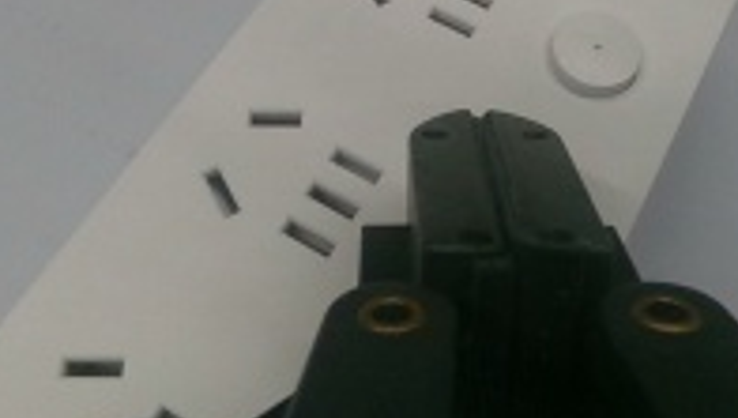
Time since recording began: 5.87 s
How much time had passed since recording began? 5.87 s had passed since recording began.
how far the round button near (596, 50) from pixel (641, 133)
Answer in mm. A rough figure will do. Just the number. 15
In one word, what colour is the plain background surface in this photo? Grey
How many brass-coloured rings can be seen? There are two brass-coloured rings.
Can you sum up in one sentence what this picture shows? A dark gripper with closed jaws is held over a white power strip that has rectangular slots and a round button.
